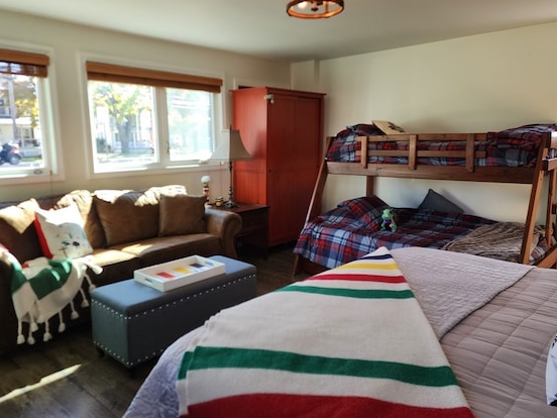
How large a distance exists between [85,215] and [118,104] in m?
1.22

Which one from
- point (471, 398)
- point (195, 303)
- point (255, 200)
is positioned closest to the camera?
point (471, 398)

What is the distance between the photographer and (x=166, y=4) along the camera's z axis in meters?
2.88

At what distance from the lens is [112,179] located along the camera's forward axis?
149 inches

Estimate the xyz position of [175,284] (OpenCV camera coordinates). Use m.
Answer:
(-0.62, 0.45, 2.38)

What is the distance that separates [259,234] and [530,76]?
121 inches

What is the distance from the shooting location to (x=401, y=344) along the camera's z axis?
1.15 m

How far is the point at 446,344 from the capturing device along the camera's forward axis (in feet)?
4.14

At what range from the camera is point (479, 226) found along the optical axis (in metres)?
3.76

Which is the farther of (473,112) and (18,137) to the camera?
(473,112)

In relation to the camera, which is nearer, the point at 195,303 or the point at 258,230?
the point at 195,303

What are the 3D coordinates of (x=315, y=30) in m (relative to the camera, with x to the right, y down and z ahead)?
(0.34, -1.65, 3.63)

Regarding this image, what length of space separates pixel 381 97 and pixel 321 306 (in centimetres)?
386

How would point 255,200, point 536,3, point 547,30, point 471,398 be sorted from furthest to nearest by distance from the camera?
point 255,200, point 547,30, point 536,3, point 471,398

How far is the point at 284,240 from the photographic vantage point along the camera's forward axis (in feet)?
15.8

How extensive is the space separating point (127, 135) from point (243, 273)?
211cm

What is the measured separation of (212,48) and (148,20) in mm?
1170

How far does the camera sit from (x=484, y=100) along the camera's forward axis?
398 cm

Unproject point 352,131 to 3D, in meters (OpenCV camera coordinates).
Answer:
(0.72, -0.76, 3.88)

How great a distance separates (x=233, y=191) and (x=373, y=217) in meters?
1.82

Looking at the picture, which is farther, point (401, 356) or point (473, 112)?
point (473, 112)

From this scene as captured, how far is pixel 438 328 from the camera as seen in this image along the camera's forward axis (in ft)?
4.41

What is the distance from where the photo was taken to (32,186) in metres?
3.26
